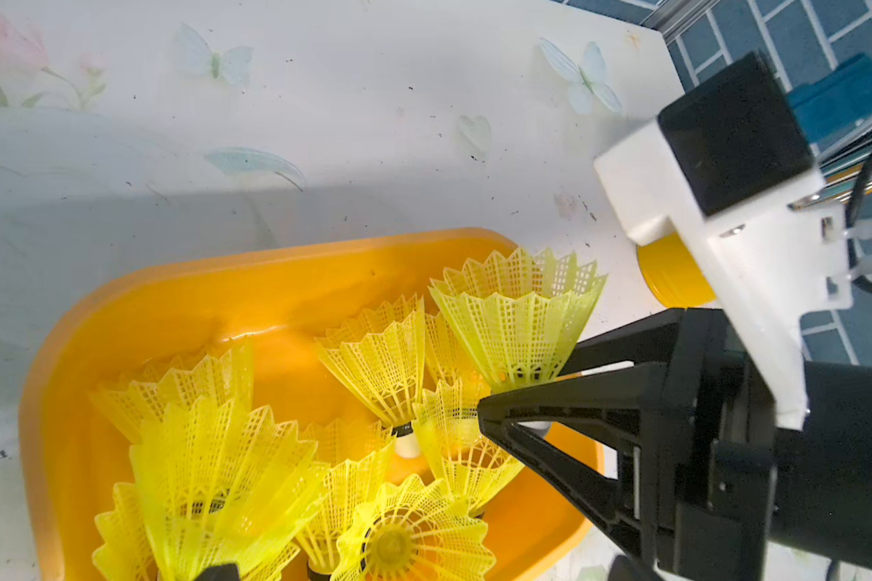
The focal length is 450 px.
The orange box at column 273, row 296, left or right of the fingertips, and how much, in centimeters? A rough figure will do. Left 7 centimeters
